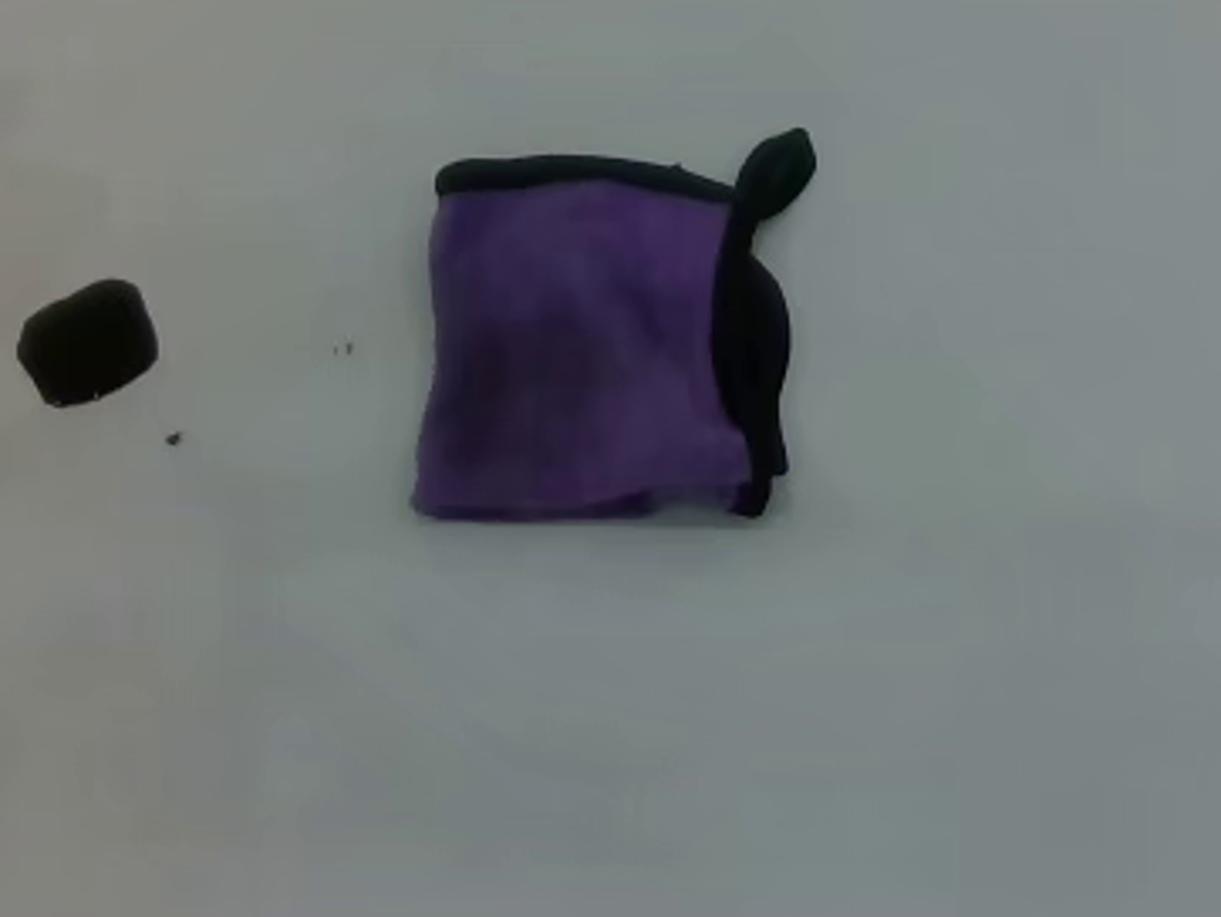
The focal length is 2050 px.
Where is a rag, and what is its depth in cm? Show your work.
Position in the image: (602, 348)
Opposite edges: (435, 312), (791, 335)
Size in the image = sqrt((791 - 435)**2 + (335 - 312)**2) = 357 px
Real size ~ 10.4 cm
Distance = focal length * real size / size in the image = 2050 * 10.4 / 357 = 59.7 cm
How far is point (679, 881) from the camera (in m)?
0.509
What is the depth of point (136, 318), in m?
0.608
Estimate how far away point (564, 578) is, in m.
0.557
